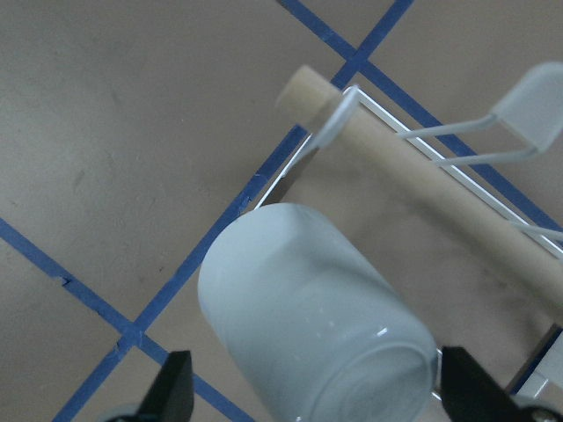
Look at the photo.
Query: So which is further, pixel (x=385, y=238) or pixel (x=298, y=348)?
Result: Pixel (x=385, y=238).
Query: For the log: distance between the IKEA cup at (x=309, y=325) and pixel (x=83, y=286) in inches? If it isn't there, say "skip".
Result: 8 inches.
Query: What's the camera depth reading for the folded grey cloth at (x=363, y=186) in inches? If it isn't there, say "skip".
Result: skip
